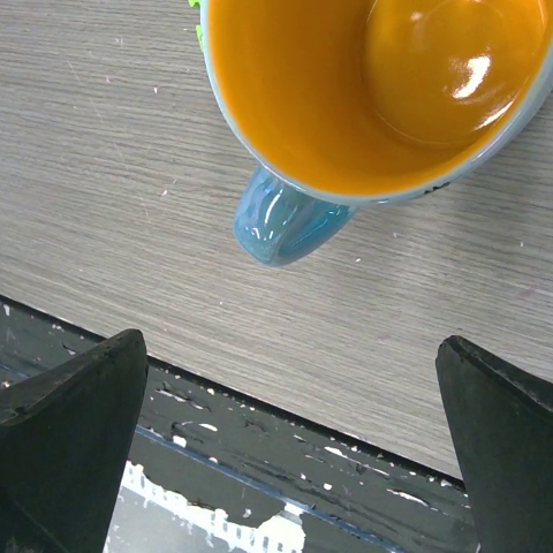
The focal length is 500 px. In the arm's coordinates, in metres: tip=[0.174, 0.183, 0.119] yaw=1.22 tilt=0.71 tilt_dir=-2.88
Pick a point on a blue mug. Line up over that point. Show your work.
Blue mug: at (372, 103)
Going straight down, the gripper lands at: (394, 256)
Error right in the image ≈ -0.010 m
Error up in the image ≈ 0.070 m
Image right, in the arm's axes = (cos(yaw), sin(yaw)) = (cos(1.22), sin(1.22)) = (0.344, 0.939)
Image up, in the arm's axes = (-sin(yaw), cos(yaw)) = (-0.939, 0.344)
Move = error right × image right + error up × image up = -0.010 × (0.344, 0.939) + 0.070 × (-0.939, 0.344) = (-0.069, 0.015) m
Goal = tip + move = (0.174, 0.183) + (-0.069, 0.015) = (0.105, 0.198) m
Distance to move = √((-0.069)² + 0.015²) = 0.071 m
Lined up to begin with (within 0.02 m)? 0.071 ≥ 0.02, so no
